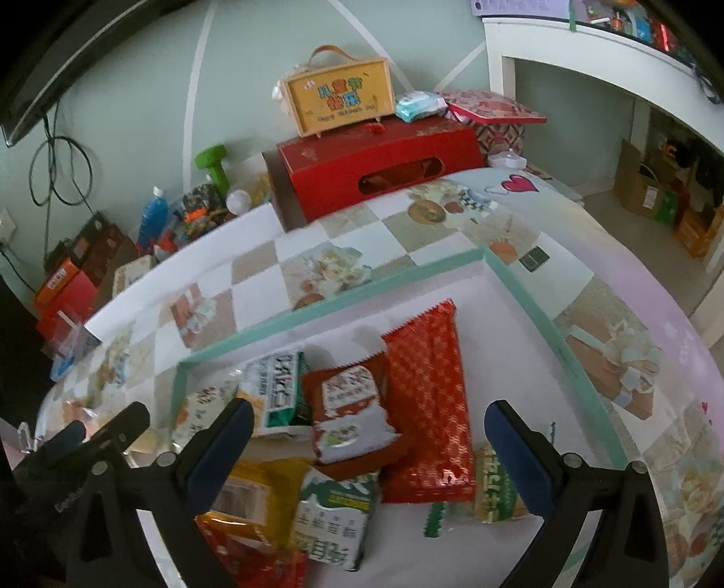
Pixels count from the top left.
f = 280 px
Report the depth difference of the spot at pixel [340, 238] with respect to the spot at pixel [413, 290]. 7.4 cm
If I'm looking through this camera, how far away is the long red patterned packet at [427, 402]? 15.0 cm
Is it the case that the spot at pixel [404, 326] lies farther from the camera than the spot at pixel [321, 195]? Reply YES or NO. NO
